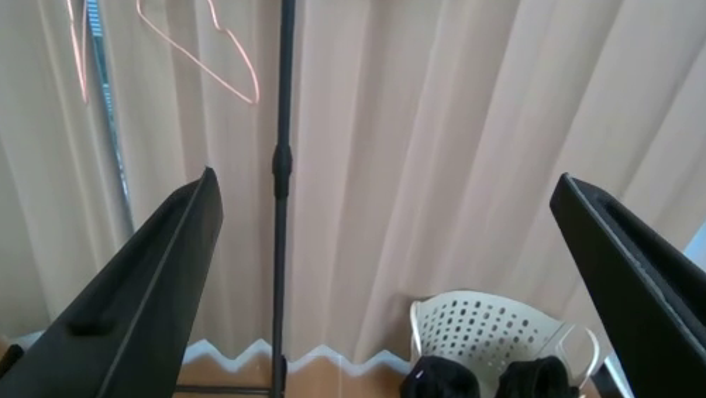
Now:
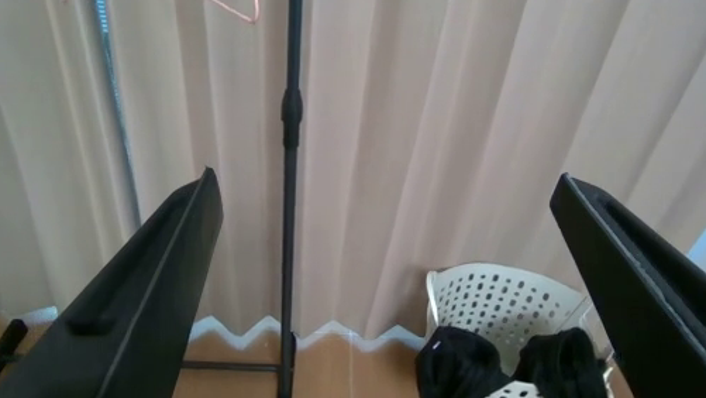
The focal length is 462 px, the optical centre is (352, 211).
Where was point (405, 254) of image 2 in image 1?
[391, 283]
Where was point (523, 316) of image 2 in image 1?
[504, 341]
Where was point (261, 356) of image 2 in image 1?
[253, 379]
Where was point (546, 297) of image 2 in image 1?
[525, 323]
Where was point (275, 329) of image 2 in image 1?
[266, 352]
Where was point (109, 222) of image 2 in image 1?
[107, 255]
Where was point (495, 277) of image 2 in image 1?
[477, 303]
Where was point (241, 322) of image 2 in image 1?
[234, 345]
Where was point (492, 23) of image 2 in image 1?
[471, 76]
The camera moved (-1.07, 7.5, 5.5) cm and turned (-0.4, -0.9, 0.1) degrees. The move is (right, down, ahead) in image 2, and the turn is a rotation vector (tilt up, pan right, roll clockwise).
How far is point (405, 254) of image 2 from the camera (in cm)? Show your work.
Same point in image 1: (391, 283)
Lens distortion: small
Corrected for the turn = (391, 283) rotated by (0.4, 0.9, -0.1) degrees = (398, 280)
Shift in y = 280 - 254 = 26 px
Pixels from centre = 280 - 211 = 69 px
Depth = (focal length * move down - pixels from centre * move ahead) / shift = (462 * 7.5 - 69 * 5.5) / 26 = (3465 - 379.5) / 26 = 3085.5 / 26 = 118.7 cm
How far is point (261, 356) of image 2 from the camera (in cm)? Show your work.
Same point in image 1: (253, 379)
Lens distortion: small
Corrected for the turn = (253, 379) rotated by (0.4, 0.9, -0.1) degrees = (261, 375)
Shift in y = 375 - 356 = 19 px
Pixels from centre = 375 - 211 = 164 px
Depth = (focal length * move down - pixels from centre * move ahead) / shift = (462 * 7.5 - 164 * 5.5) / 19 = (3465 - 902) / 19 = 2563 / 19 = 134.9 cm
